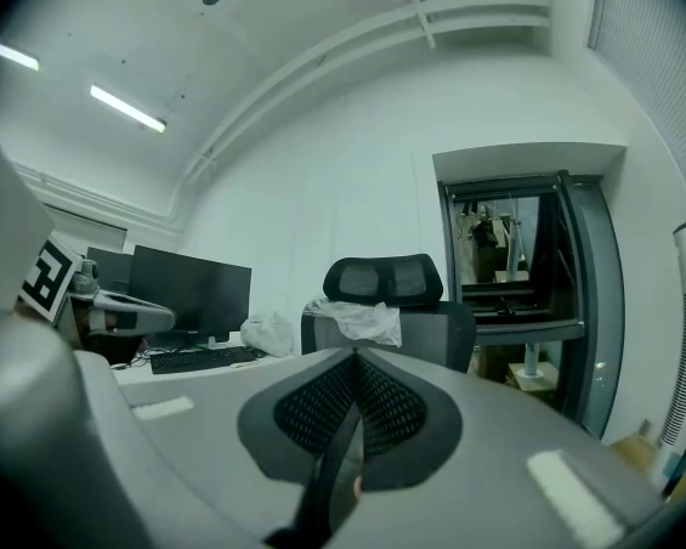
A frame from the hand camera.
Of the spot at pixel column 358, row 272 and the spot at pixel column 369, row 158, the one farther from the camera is the spot at pixel column 369, row 158.
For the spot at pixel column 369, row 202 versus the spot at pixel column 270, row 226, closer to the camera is the spot at pixel column 369, row 202.
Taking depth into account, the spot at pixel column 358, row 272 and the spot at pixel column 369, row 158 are 28.4 inches apart.
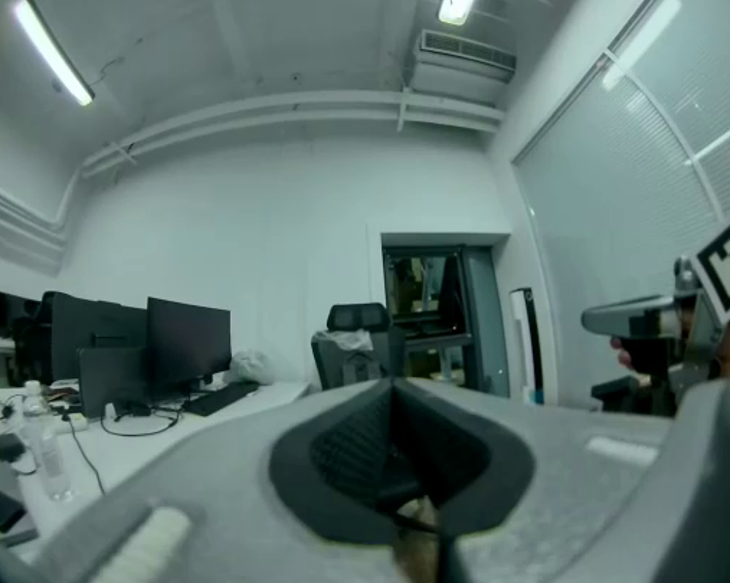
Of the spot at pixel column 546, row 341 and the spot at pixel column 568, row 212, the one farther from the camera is the spot at pixel column 546, row 341.
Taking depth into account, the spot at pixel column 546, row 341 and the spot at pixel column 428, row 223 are 48.7 inches apart.
